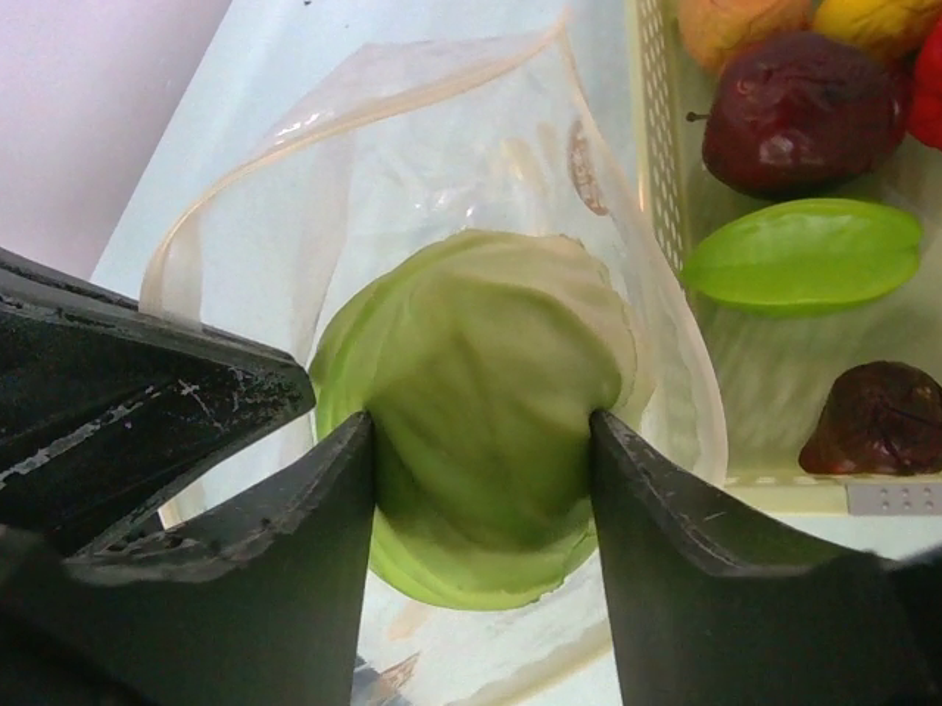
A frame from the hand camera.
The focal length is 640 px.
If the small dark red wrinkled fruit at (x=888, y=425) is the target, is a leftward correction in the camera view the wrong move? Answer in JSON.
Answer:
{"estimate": "yes"}
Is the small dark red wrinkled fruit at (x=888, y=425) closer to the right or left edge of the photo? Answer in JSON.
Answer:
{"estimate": "right"}
